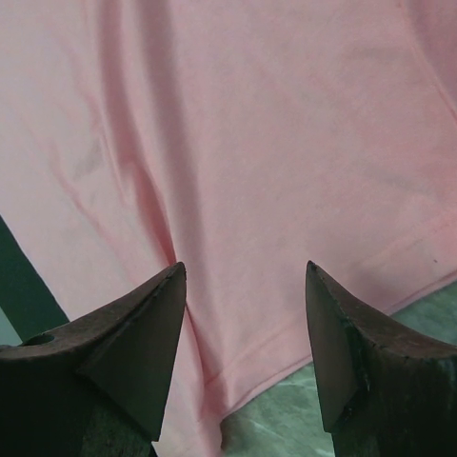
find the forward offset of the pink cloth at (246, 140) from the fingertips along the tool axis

78 millimeters ahead.

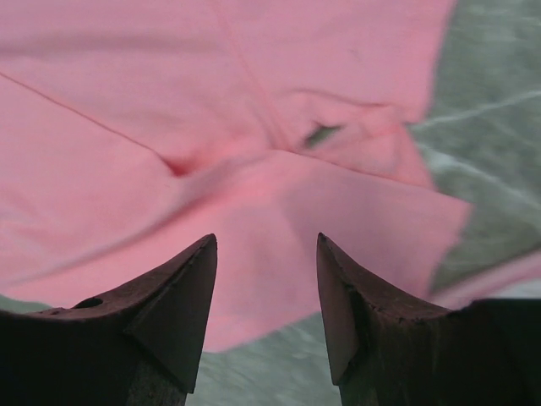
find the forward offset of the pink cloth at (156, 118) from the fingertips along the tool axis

94 millimeters ahead.

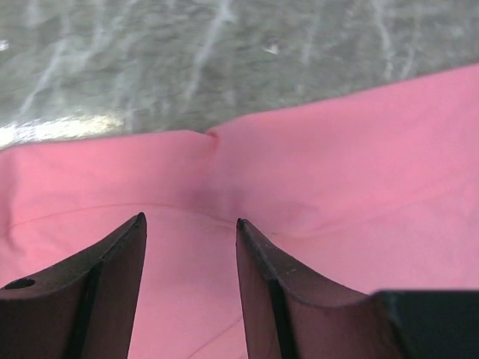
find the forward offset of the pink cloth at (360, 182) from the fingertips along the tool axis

89 millimeters ahead.

